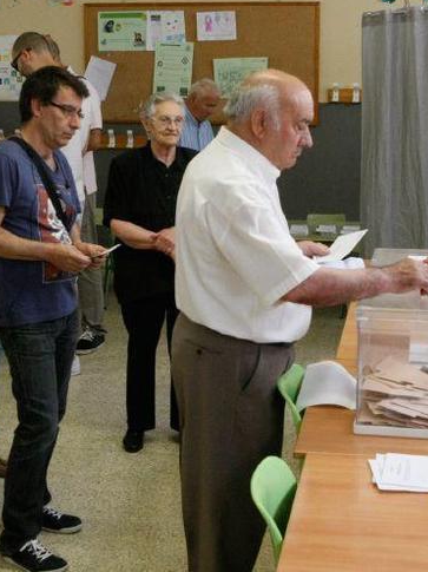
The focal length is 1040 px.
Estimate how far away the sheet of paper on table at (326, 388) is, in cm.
291.2
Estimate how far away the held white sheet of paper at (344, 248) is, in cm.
322.5
